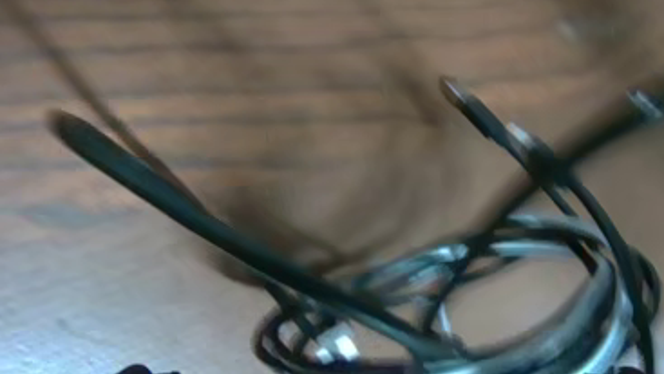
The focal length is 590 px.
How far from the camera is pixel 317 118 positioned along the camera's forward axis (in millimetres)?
275

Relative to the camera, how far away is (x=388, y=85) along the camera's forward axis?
0.970ft

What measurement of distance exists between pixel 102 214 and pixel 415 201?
15.1 centimetres

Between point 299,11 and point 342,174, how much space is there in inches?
3.04

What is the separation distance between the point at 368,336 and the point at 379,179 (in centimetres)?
7.9

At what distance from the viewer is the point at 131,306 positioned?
0.23 meters

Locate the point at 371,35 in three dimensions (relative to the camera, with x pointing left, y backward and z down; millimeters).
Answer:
(-20, -290, -75)

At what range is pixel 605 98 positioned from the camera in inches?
15.45

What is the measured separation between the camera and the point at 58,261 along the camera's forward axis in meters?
0.22

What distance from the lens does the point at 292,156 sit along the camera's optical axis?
26.9 cm

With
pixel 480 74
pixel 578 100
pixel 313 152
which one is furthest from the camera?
pixel 578 100

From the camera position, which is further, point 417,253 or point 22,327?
point 417,253

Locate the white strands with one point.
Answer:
[527, 360]

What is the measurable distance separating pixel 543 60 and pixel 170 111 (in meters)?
0.23

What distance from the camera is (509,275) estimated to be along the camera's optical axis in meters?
0.35

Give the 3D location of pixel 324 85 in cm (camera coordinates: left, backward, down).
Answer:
(0.3, -27.7, -4.7)

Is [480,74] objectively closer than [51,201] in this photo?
No

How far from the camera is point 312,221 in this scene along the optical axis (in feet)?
0.90
